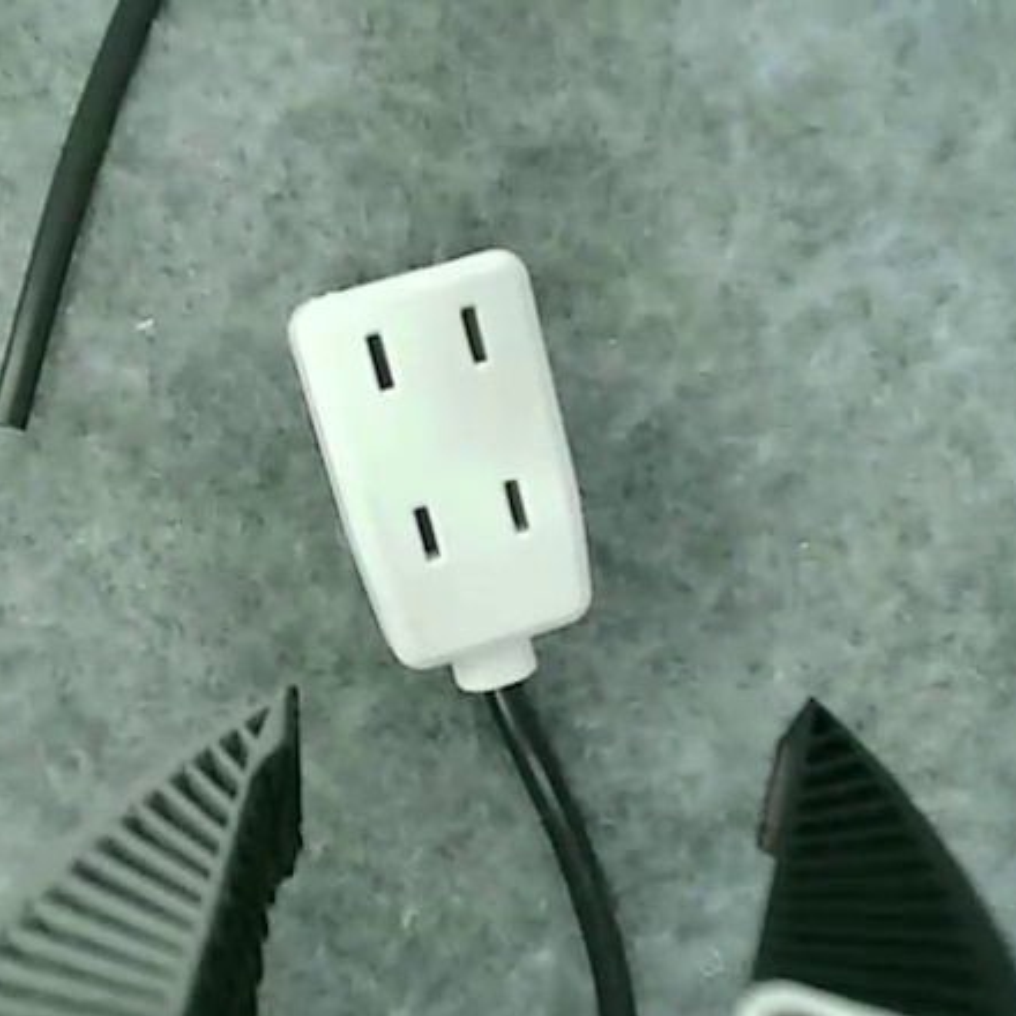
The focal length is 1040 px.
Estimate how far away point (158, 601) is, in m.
0.147
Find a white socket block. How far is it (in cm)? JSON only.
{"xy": [444, 462], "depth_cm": 12.9}
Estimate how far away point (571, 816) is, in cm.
15.4
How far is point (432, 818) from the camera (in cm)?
15.3
